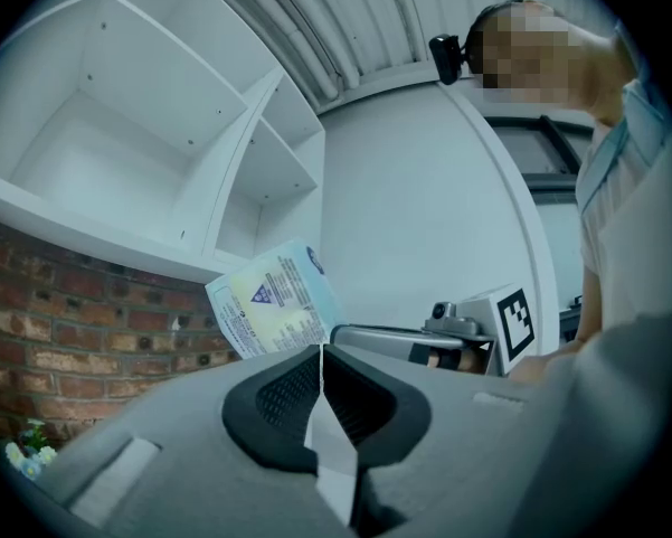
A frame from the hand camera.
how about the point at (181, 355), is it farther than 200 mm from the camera Yes
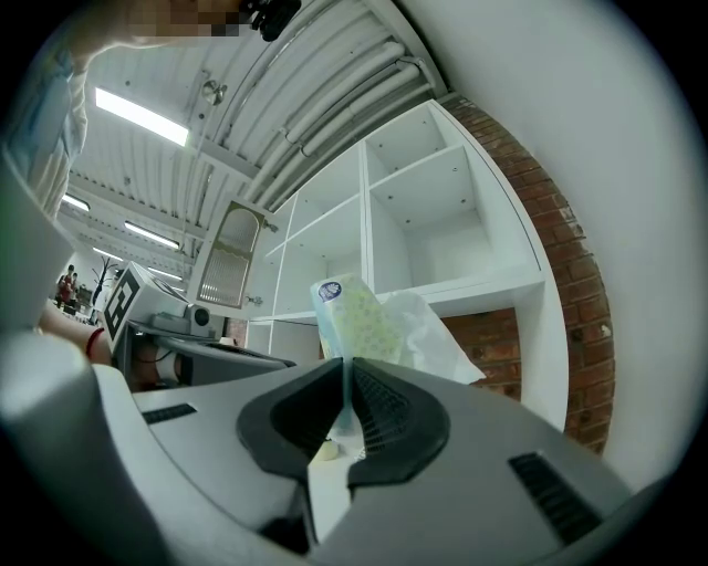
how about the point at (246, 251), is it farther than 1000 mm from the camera No
